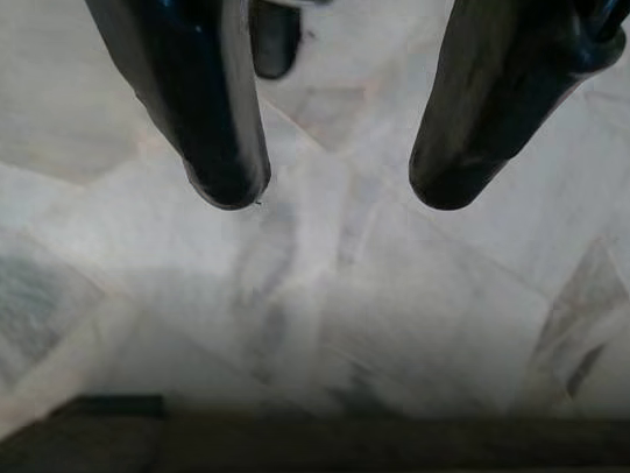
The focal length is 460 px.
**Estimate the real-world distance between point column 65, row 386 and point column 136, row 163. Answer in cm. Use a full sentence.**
Point column 65, row 386 and point column 136, row 163 sit about 31.7 centimeters from each other.

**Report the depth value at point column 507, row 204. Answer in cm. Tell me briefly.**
Point column 507, row 204 sits 67.6 centimeters from the camera.

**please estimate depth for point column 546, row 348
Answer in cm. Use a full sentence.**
From the lens, point column 546, row 348 is about 73.3 centimeters away.

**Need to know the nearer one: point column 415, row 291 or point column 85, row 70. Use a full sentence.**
Comparing how far point column 415, row 291 and point column 85, row 70 are from the camera, the nearer is point column 85, row 70.

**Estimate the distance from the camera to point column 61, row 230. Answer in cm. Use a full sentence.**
The picture puts point column 61, row 230 at a depth of 60.9 centimeters.

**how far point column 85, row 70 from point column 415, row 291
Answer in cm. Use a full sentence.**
Between point column 85, row 70 and point column 415, row 291, the distance is 53.5 centimeters.

